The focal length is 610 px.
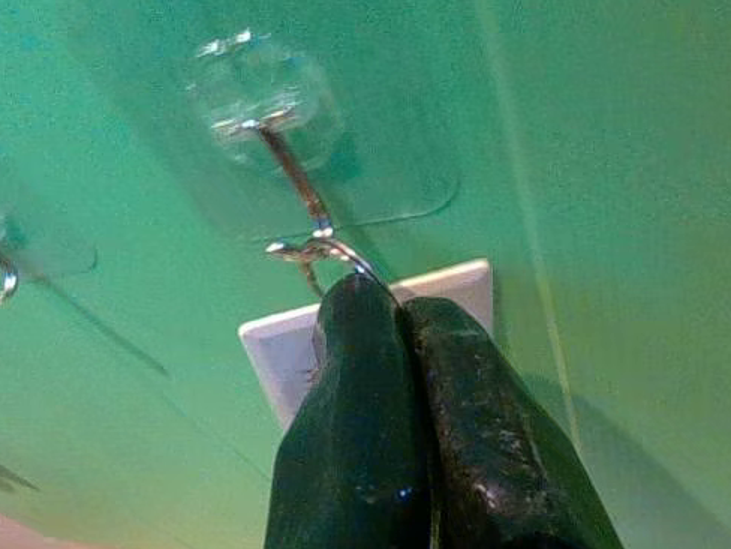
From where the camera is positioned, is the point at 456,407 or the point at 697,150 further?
the point at 697,150

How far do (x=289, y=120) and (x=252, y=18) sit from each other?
19 mm

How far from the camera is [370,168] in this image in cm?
11.8

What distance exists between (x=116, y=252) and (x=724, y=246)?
0.139 meters

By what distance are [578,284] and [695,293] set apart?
0.023 meters

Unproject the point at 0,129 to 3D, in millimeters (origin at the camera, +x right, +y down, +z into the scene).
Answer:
(-82, -32, 134)

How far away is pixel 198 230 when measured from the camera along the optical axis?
141mm

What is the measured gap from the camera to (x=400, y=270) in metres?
0.133

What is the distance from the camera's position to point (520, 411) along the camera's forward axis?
6.7 cm

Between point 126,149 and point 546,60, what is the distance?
0.087 m

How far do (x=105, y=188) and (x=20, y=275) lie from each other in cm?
5.6

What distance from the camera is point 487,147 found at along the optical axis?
11.0cm

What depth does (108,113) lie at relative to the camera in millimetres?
123

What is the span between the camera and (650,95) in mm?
98

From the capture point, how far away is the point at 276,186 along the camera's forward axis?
12.5 centimetres

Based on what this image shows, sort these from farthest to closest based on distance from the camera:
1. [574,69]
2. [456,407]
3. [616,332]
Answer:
[616,332]
[574,69]
[456,407]

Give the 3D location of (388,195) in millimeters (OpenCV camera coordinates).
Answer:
(5, -16, 121)

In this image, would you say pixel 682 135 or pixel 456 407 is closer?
pixel 456 407

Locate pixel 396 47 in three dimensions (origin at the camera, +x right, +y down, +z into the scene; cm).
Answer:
(0.5, -3.7, 10.1)

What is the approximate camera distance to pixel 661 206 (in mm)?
111

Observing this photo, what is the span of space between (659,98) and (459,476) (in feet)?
0.234

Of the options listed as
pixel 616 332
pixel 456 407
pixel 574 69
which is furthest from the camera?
pixel 616 332
